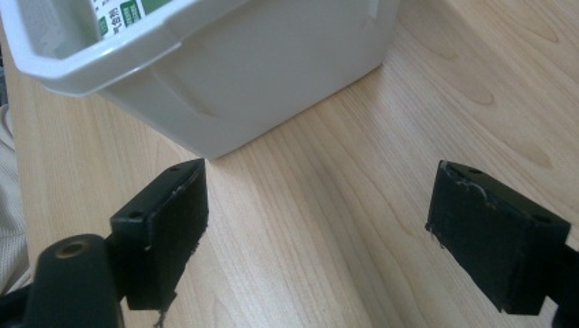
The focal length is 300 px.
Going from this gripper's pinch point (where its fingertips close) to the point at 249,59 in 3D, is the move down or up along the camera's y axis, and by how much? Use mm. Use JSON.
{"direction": "up", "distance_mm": 55}

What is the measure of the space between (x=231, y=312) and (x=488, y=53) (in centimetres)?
24.9

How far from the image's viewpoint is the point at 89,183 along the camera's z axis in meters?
0.235

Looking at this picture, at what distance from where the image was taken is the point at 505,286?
69mm

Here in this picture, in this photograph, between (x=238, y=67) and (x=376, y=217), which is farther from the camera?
(x=376, y=217)

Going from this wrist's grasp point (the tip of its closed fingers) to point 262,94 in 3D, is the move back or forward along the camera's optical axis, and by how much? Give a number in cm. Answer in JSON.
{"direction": "forward", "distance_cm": 5.8}

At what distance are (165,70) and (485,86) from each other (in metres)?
0.203

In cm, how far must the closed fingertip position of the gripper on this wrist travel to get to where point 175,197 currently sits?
5.3

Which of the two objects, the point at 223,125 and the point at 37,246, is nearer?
the point at 223,125

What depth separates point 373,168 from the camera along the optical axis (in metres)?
0.199

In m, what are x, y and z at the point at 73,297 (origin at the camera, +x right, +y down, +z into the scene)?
(-0.036, 0.022, 0.050)

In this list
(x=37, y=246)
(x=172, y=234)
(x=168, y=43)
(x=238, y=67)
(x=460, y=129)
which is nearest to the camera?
(x=172, y=234)

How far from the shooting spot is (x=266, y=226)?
20.0 centimetres

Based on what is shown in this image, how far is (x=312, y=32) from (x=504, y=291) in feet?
0.417

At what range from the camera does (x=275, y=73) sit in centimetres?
15.8

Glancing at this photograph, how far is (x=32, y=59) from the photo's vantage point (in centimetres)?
10.0

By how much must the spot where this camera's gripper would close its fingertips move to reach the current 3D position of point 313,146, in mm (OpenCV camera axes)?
(8, -18, 99)

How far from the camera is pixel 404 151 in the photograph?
19.9cm

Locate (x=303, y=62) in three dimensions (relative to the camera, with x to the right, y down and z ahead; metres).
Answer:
(0.008, -0.056, 0.163)

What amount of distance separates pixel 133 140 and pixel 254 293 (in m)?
0.154

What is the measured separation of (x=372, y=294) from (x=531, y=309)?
0.118m

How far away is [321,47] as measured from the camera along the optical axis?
0.521 ft

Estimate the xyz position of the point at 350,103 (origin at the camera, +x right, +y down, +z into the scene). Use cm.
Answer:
(4.5, -4.4, 21.7)

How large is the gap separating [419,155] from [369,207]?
49 mm

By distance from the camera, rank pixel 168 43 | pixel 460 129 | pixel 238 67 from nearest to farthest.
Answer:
pixel 168 43 < pixel 238 67 < pixel 460 129

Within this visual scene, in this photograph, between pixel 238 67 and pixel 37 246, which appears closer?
pixel 238 67

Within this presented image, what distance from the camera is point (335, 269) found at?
7.27 inches
